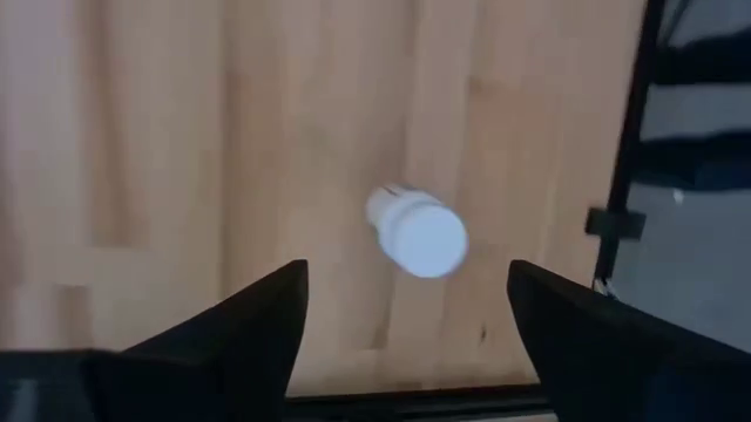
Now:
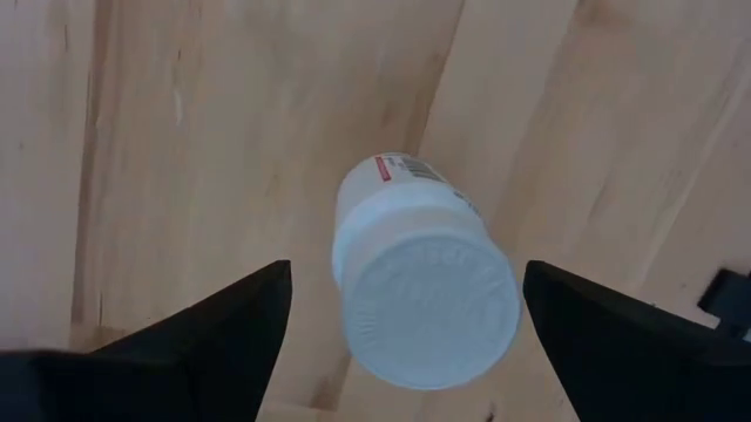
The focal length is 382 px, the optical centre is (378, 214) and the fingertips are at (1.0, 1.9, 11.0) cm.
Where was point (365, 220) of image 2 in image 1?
[394, 215]
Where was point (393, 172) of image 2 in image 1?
[396, 191]
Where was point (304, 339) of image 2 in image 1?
[358, 301]
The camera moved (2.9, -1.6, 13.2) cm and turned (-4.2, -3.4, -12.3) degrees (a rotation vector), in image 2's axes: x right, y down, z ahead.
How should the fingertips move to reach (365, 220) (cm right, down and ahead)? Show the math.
Same point in image 1: (394, 215)
Lens distortion: small
With the camera's turn undone = (394, 215) rotated by (4.2, 3.4, 12.3) degrees = (419, 193)
Disparity in x = 419 - 365 = 54 px
Pixels from centre = 419 - 378 = 41 px
Depth = (focal length * move right - pixels from centre * move ahead) / disparity = (382 * 2.9 - 41 * 13.2) / 54 = (1107.8 - 541.2) / 54 = 566.6 / 54 = 10.5 cm
Right of the camera = (x - centre x) * depth / focal length = (365 - 378) * 10.5 / 382 = -0.4 cm
Down from the camera = (y - centre y) * depth / focal length = (220 - 214) * 10.5 / 382 = 0.2 cm
Offset = (right, down, depth) - fingertips = (-0.4, 0.2, 10.5) - (1.0, 1.9, 11.0) = (-1.4, -1.7, -0.5) cm
Is that point where the fingertips would close? maybe
